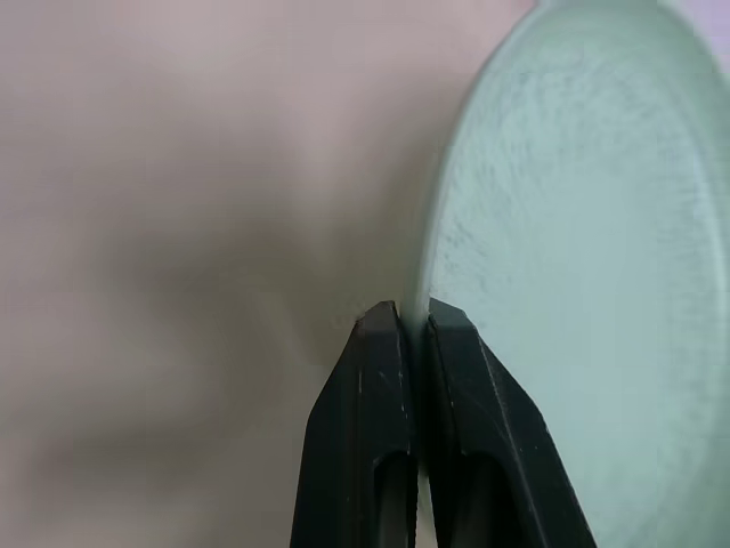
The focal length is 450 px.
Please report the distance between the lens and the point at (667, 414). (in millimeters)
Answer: 172 mm.
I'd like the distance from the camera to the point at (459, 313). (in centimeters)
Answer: 8.3 cm.
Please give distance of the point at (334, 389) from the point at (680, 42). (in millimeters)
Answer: 172 mm.
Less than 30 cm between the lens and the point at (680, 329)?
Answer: Yes.
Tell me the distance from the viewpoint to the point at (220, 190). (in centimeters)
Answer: 12.9 cm.
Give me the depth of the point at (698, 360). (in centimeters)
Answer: 18.3 cm.
